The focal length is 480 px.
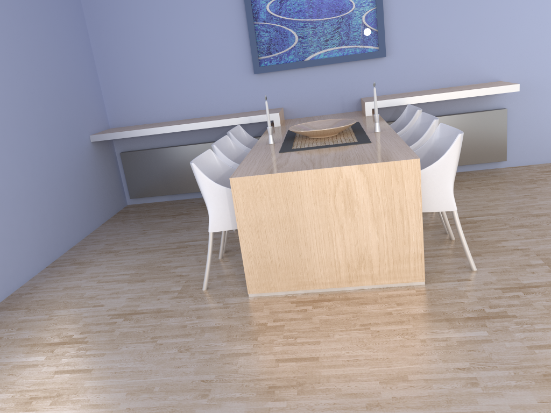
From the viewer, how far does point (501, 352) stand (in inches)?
79.1

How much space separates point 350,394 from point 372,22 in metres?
3.52

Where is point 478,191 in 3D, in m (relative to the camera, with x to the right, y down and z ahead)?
(1.74, -0.13, 4.10)

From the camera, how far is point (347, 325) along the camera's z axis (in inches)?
93.0

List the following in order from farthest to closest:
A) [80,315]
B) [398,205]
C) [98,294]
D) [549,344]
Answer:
1. [98,294]
2. [80,315]
3. [398,205]
4. [549,344]

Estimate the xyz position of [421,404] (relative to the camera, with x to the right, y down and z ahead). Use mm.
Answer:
(545, 739, 1779)

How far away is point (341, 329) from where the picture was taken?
2.33 m

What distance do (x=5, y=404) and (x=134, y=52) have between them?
3.55 m

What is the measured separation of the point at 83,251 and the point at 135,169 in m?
1.33

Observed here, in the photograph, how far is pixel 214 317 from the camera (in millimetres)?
2609

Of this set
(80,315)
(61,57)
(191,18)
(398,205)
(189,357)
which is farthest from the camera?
(191,18)

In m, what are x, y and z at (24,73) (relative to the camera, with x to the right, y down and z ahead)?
(-1.92, -1.01, 3.65)

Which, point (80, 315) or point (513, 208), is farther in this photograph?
point (513, 208)

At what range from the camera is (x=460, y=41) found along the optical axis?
14.5ft

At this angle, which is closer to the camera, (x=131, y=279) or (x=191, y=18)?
(x=131, y=279)

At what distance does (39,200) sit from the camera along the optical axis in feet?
12.1

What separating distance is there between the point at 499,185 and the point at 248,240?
8.61ft

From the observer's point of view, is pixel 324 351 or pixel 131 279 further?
pixel 131 279

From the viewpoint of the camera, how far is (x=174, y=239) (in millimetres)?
3934

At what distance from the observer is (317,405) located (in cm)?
185

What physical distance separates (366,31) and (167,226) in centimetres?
255

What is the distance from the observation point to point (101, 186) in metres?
4.67

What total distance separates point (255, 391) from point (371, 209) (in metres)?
1.12
